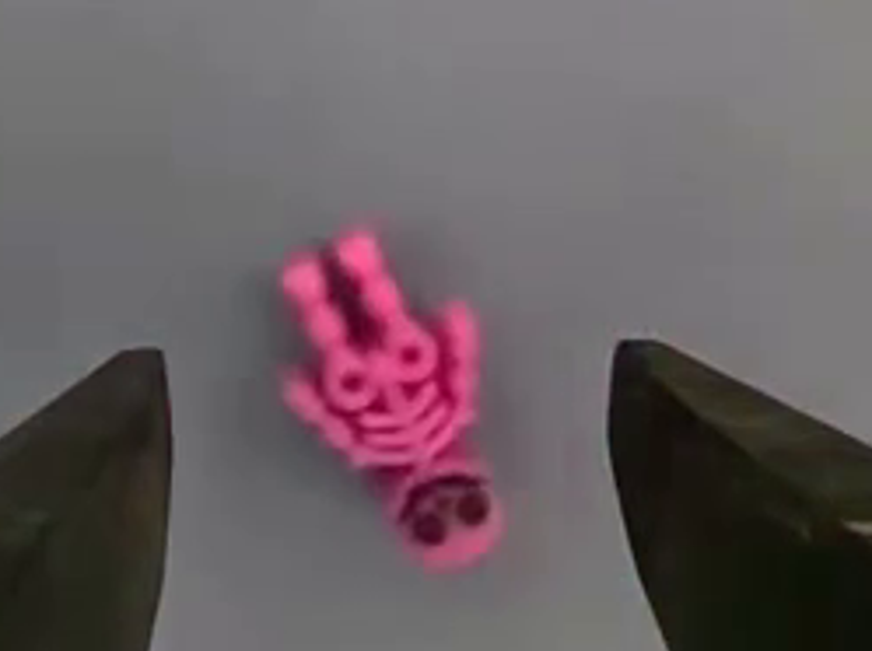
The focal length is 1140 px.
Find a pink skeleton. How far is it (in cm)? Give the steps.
Pixel: (386, 407)
Edge pixels: (364, 233), (406, 545)
Size in pixels = √((406 - 364)² + (545 - 233)²) = 315 px
True size ≈ 3.1 cm
Distance = focal length · true size / size in pixels = 1140 · 3.1 / 315 = 11.2 cm
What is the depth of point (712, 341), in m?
0.12
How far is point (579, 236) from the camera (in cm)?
11.9
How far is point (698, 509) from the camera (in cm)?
8.8
